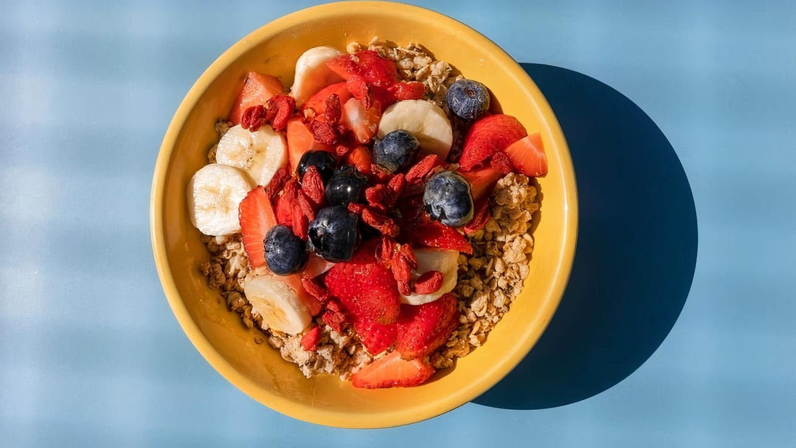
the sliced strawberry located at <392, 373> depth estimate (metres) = 0.376
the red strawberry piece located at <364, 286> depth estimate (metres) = 0.359
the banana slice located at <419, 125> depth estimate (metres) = 0.374
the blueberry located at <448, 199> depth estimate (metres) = 0.345
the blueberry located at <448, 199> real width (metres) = 0.020
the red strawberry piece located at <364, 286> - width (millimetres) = 27
